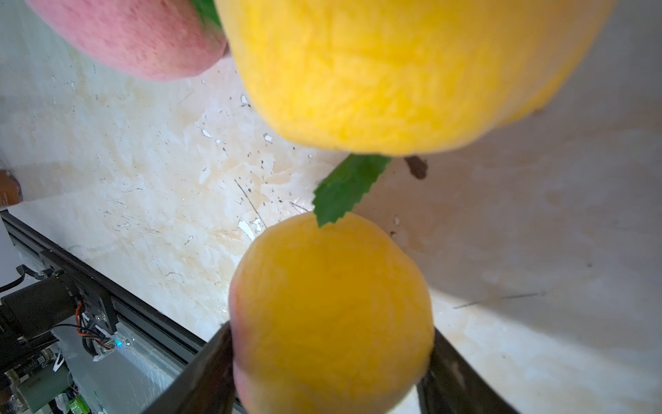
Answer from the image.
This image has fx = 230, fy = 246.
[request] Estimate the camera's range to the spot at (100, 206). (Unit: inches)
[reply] 10.0 in.
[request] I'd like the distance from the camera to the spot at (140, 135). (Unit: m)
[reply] 0.183 m.
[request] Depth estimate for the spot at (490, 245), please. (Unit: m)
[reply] 0.096 m.
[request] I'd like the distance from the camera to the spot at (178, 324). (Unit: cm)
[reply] 25.3 cm.
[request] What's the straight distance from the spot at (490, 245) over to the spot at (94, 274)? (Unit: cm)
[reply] 45.6 cm.
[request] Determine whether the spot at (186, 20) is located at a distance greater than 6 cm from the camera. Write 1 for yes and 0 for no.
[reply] 1
